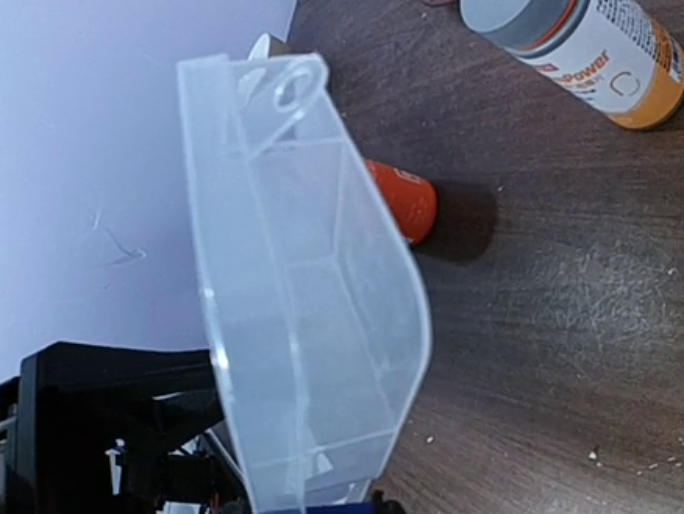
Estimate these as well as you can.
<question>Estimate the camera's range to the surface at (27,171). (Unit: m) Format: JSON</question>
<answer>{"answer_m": 0.68}</answer>
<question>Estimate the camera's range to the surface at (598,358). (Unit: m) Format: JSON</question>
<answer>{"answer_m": 0.23}</answer>
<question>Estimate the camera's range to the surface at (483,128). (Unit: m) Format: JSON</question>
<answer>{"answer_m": 0.34}</answer>
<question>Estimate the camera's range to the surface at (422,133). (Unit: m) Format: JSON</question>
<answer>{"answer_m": 0.41}</answer>
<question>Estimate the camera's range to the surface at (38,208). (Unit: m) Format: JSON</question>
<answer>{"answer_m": 0.69}</answer>
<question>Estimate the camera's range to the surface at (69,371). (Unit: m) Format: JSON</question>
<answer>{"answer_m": 0.15}</answer>
